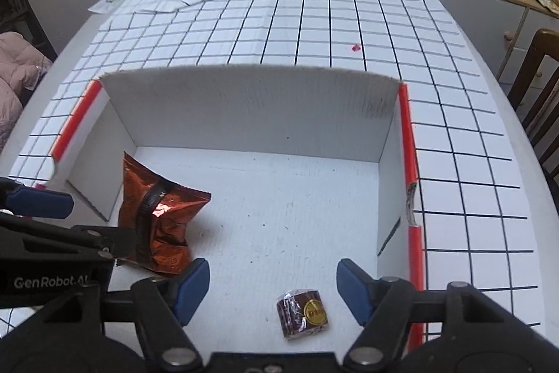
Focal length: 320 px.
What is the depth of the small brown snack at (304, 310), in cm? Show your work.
Real span ≈ 3.3 cm
Endpoints: (279, 317), (323, 306)
Span in pixels = √((323 - 279)² + (317 - 306)²) = 45 px
Distance from the camera = focal length · real span / span in pixels = 320 · 3.3 / 45 = 23.5 cm
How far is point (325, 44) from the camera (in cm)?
42.3
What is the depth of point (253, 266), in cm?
26.8
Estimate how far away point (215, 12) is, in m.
0.503
